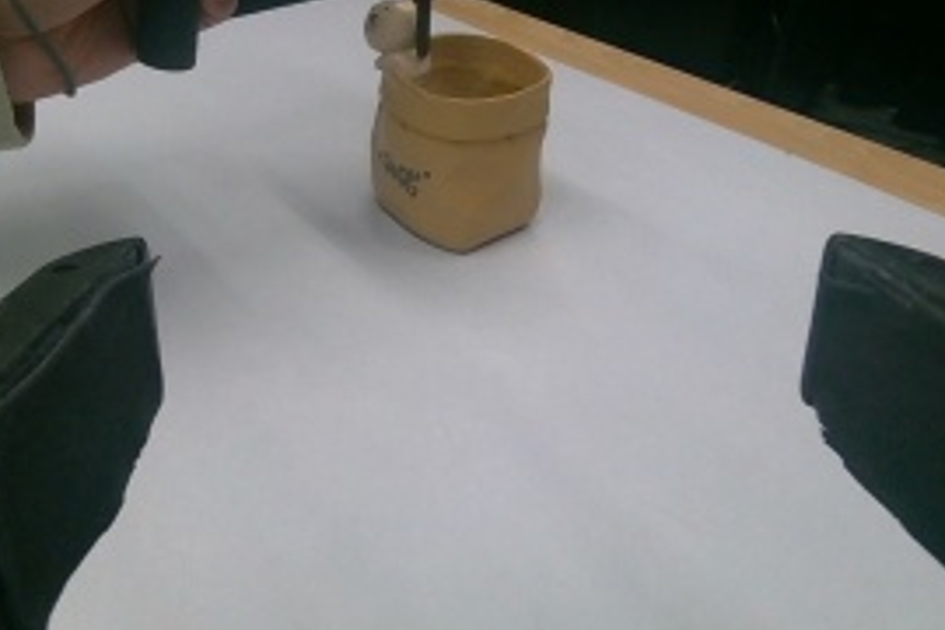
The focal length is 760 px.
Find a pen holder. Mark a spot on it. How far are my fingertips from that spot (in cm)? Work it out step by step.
Where the fingertips would meet: at (471, 268), depth ≈ 11.2 cm
Pen holder: at (460, 113), depth ≈ 30.8 cm
Forward = object depth - fingertip depth = 30.8 - 11.2 = 19.6 cm
Right of the fingertips ≈ 1.1 cm
Down from the fingertips ≈ -5.1 cm
Straight-line distance = √(forward² + right² + down²) = √(19.6² + 1.1² + (-5.1)²) = 20.3 cm
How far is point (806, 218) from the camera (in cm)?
37.8
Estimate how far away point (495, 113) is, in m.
0.31
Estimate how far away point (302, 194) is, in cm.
39.0
